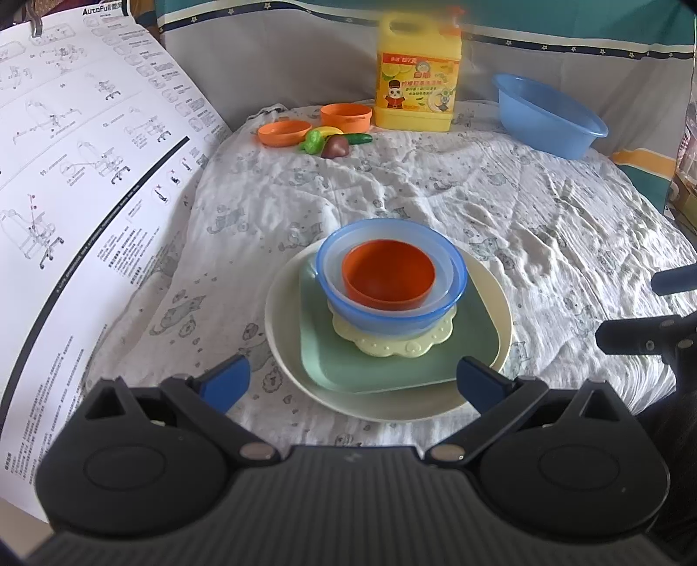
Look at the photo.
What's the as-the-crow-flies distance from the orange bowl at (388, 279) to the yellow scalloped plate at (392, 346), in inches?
2.1 in.
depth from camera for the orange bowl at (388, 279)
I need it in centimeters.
24.2 cm.
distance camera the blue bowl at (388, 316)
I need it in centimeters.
19.5 cm.
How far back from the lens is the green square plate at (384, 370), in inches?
8.4 in.
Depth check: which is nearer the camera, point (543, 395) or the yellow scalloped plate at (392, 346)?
Point (543, 395).
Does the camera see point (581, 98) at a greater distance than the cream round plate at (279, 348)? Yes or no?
Yes.
